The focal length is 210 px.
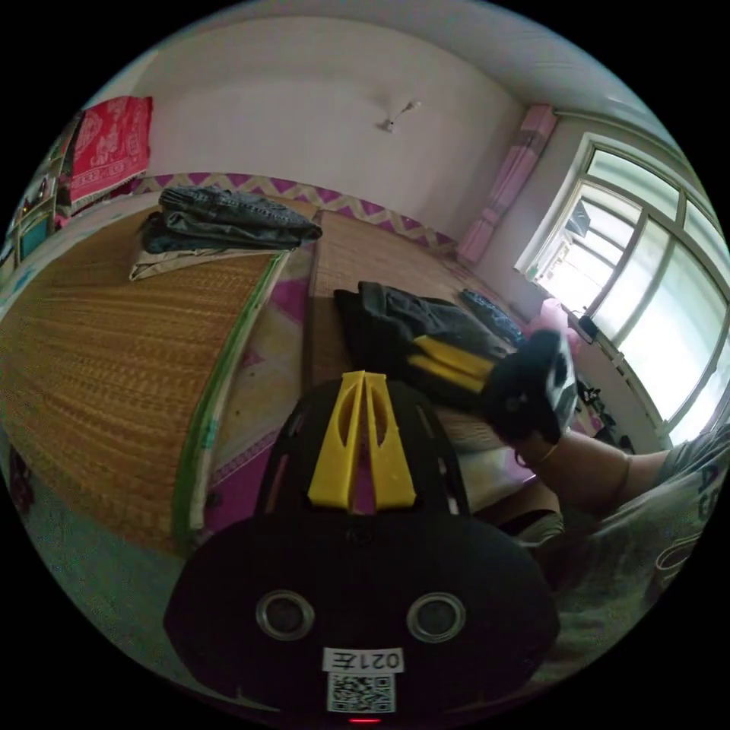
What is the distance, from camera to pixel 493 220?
1358 millimetres

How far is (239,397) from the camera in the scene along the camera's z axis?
21.2 centimetres

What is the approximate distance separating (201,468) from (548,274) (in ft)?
6.585

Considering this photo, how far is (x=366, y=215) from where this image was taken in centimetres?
152.8

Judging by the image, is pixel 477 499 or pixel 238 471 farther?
pixel 477 499

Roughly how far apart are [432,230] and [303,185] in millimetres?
1188

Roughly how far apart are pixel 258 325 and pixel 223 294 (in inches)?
3.33

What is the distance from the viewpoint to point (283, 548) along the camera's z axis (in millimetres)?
41

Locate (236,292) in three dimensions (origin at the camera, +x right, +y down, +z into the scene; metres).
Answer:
(-0.215, -0.131, 0.300)

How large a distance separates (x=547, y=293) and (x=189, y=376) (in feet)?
6.260

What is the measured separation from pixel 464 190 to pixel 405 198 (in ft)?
1.900

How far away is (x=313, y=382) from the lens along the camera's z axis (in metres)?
0.259

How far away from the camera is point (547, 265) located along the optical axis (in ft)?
3.835

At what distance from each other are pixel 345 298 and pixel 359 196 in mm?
1636

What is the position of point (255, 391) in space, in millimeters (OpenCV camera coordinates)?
(-129, 22, 227)

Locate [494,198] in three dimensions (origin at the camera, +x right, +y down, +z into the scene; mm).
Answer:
(1055, -1443, 1249)

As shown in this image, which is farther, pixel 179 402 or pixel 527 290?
pixel 527 290

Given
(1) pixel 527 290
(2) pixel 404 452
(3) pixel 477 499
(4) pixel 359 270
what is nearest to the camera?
(2) pixel 404 452

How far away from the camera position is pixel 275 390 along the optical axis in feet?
0.781

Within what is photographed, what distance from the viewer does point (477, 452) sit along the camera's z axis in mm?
286

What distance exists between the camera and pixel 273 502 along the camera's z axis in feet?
0.200

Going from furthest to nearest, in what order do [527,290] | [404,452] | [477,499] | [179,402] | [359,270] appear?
1. [527,290]
2. [359,270]
3. [477,499]
4. [179,402]
5. [404,452]

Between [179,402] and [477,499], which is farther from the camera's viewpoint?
[477,499]
